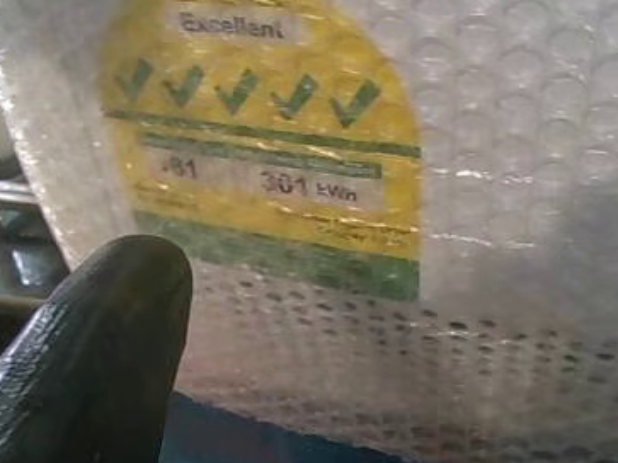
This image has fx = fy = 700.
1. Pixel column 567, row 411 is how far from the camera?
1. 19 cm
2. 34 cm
1.
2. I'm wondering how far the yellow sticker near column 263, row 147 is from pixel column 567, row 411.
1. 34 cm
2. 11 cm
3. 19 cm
2.
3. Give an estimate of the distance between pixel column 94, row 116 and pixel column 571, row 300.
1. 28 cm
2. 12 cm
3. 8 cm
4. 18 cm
2.
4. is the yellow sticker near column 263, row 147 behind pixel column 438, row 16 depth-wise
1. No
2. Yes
2.
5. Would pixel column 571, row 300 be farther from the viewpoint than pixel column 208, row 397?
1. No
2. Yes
1.
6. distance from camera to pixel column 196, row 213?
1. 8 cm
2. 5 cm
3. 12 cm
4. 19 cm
4.
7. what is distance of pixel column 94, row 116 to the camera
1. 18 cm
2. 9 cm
1.
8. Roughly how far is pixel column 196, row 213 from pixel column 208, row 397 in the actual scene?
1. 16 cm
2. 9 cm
2.
